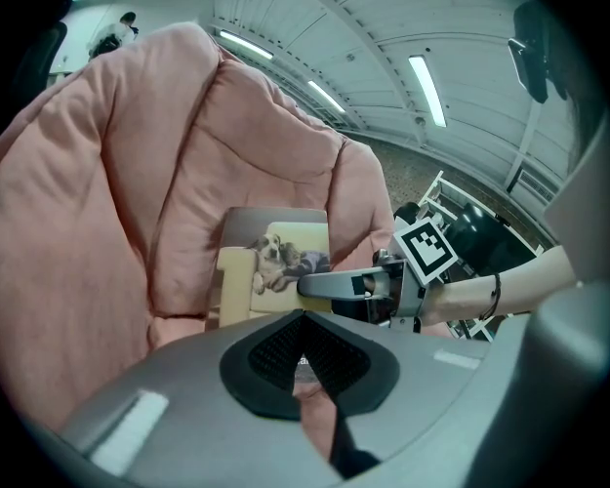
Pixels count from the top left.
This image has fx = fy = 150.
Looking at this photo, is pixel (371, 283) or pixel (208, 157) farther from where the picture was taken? pixel (208, 157)
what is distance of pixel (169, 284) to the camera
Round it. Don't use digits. sixteen centimetres
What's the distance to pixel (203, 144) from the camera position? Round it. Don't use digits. eighteen centimetres
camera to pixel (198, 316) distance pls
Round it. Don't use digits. nineteen centimetres
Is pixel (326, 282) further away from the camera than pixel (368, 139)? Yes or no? no
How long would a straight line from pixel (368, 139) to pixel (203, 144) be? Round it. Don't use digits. five hundred twenty-six centimetres
